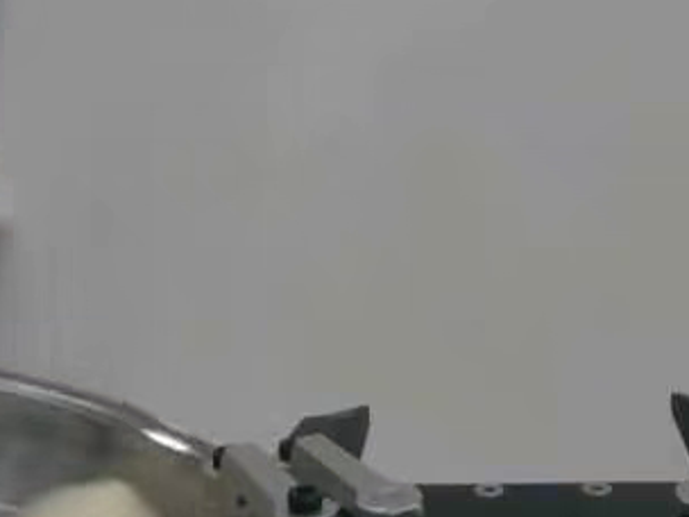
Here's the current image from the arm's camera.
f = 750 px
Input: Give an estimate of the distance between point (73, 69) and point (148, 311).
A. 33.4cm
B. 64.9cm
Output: A. 33.4cm
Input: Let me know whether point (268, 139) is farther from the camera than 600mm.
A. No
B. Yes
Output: B. Yes
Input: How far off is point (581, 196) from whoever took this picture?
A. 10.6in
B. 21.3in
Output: B. 21.3in
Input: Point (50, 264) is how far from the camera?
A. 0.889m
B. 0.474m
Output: A. 0.889m
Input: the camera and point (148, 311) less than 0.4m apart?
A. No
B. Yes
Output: A. No
